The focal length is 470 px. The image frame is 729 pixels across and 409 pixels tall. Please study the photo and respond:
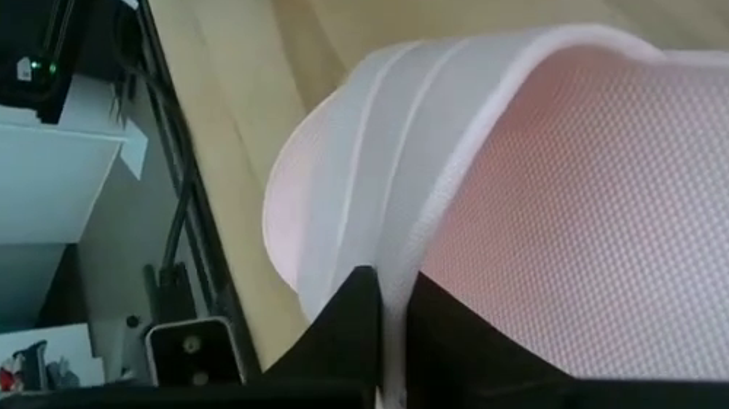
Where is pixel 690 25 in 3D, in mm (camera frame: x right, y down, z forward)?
(81, -44, 120)

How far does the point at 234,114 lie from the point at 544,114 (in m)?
0.20

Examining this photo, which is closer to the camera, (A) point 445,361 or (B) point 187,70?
(A) point 445,361

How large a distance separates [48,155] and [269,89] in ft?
10.48

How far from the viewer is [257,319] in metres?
0.25

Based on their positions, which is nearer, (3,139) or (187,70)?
(187,70)

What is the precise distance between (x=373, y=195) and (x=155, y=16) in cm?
34.9

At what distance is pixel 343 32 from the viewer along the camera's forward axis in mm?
211

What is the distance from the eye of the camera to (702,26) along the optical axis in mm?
118

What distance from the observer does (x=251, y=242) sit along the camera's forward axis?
0.835 ft

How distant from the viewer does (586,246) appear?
12.8cm

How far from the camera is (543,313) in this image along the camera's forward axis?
13.6 centimetres

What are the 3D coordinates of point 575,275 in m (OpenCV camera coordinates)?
(0.057, 0.019, 0.130)

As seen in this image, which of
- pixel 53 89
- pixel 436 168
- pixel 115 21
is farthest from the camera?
pixel 53 89

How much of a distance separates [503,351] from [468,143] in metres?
0.04

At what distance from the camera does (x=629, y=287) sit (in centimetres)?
12.2

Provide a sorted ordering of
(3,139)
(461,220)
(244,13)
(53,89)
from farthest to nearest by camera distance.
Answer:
(3,139), (53,89), (244,13), (461,220)

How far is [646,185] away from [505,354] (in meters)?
0.08

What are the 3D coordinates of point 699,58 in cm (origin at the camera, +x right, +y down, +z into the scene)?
(7.7, -3.4, 11.1)

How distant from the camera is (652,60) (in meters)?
0.11

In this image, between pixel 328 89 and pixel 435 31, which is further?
pixel 328 89

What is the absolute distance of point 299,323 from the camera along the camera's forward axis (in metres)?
0.22

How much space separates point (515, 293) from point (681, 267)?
4.2 cm
